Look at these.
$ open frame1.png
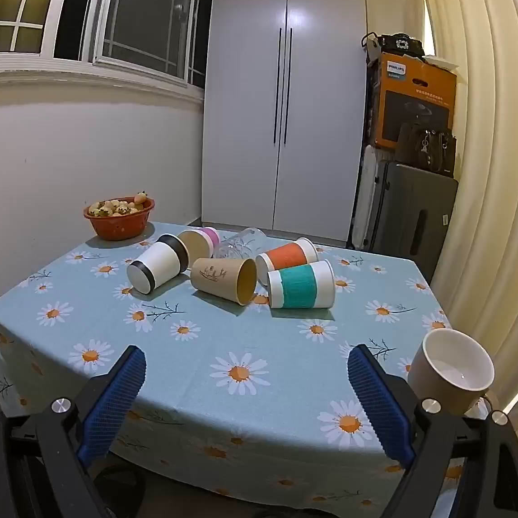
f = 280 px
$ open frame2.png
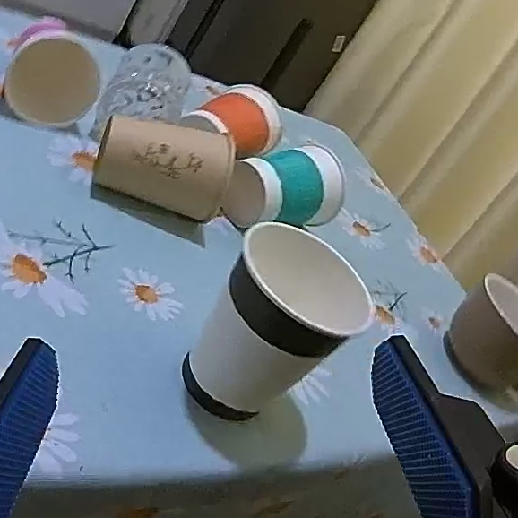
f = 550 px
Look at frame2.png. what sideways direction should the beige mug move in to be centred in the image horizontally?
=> right
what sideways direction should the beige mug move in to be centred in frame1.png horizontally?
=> left
